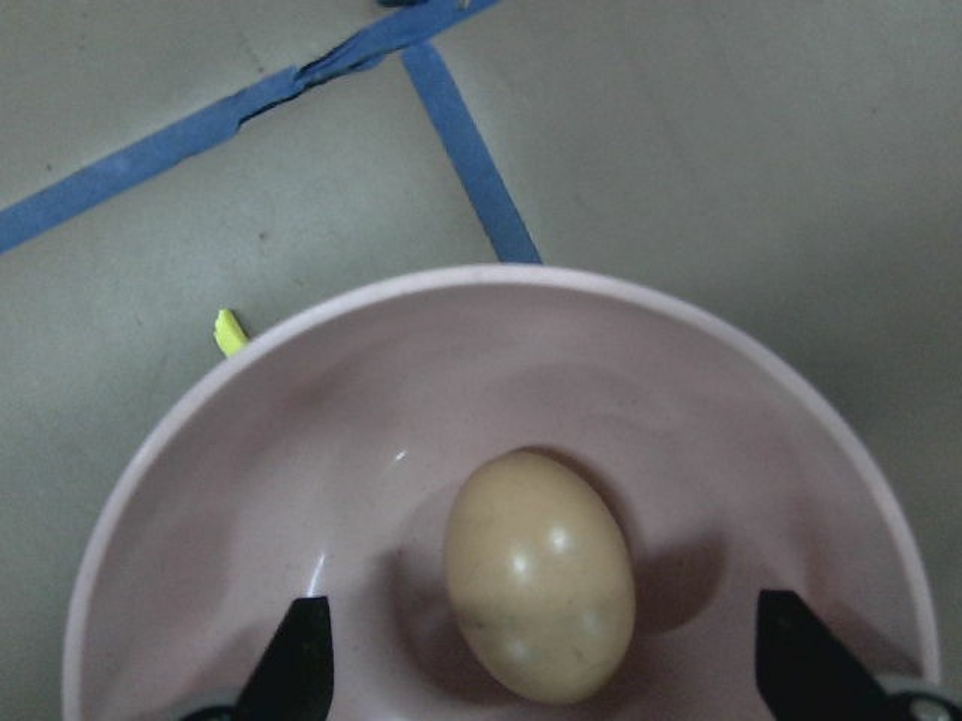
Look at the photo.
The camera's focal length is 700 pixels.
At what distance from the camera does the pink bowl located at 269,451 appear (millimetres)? 155 millimetres.
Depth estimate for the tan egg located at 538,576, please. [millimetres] 154 millimetres.
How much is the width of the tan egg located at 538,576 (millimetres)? 54 millimetres.
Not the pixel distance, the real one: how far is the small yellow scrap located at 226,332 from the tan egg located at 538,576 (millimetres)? 101 millimetres.
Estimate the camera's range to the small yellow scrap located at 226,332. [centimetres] 18.2 centimetres.
